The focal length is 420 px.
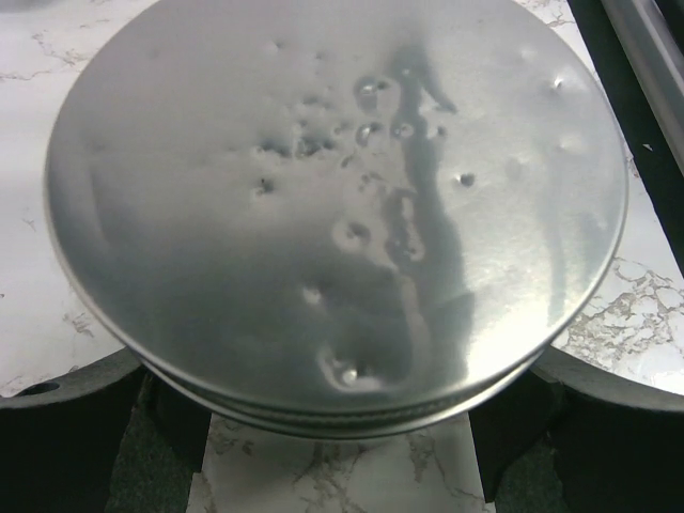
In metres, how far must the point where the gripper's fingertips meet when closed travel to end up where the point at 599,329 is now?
0.096

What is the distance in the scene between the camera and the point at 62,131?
61 mm

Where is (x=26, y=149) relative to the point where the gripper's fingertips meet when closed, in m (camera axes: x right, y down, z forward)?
(-0.145, -0.068, 0.040)

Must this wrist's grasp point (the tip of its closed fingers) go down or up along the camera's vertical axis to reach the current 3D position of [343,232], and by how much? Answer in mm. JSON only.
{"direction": "up", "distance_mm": 22}

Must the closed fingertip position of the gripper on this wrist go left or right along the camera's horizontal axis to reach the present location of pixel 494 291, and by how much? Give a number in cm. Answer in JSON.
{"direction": "right", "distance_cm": 2.1}

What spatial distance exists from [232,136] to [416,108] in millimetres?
29

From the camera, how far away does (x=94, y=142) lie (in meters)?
0.061

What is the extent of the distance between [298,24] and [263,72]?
0.012m

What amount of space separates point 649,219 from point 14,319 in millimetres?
256

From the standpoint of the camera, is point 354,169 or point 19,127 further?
point 19,127

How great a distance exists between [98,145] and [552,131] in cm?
6.8

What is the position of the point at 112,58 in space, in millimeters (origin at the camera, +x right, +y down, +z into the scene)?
(-38, -32, 67)

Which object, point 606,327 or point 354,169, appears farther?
point 606,327

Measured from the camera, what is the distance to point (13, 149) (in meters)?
0.189

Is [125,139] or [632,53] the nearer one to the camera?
[125,139]

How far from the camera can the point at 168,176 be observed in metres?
0.060

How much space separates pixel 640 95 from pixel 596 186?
8.98 inches

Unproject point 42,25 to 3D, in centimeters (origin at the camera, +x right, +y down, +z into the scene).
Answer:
(-16.8, -12.8, 22.8)

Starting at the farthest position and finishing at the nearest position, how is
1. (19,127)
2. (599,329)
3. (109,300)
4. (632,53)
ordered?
(632,53) → (19,127) → (599,329) → (109,300)

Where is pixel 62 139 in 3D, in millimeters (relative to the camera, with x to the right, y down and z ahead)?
(-41, -17, 60)

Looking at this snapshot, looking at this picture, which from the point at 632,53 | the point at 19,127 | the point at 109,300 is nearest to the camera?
the point at 109,300

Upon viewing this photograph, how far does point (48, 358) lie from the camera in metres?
0.147

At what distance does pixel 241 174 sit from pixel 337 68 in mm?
25

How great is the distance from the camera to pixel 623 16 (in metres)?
0.248

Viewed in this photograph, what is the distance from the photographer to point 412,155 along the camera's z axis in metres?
0.063

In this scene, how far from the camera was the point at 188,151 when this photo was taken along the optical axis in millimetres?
62

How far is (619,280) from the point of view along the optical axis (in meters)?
0.164
